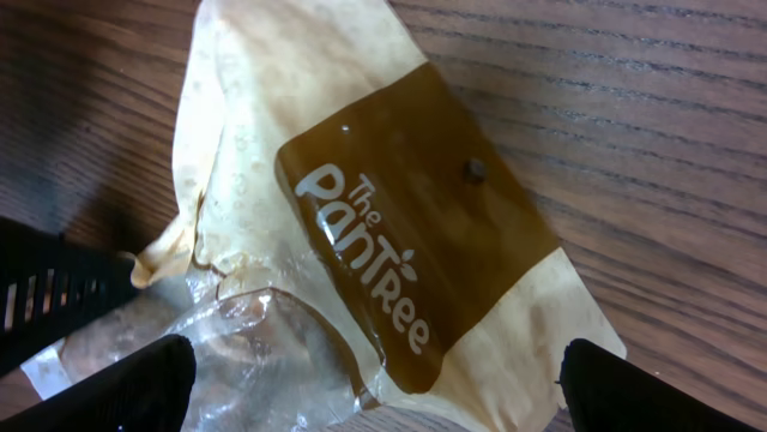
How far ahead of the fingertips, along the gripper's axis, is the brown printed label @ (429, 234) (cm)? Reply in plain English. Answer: The brown printed label @ (429, 234) lies ahead of the gripper tips, along the gripper axis, by 2.7 cm.
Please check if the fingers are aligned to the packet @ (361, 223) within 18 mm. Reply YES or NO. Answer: NO
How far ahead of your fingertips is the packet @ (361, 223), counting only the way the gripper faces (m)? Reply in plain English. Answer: Along the gripper's pointing direction, the packet @ (361, 223) lies ahead of the fingertips by 0.017 m.
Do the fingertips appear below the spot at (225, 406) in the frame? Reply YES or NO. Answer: NO.
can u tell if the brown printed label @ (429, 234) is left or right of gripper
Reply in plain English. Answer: To grasp the brown printed label @ (429, 234), the jaws have to slide right.
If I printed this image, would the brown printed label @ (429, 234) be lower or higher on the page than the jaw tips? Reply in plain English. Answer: In the image, the brown printed label @ (429, 234) appears higher than the jaw tips.
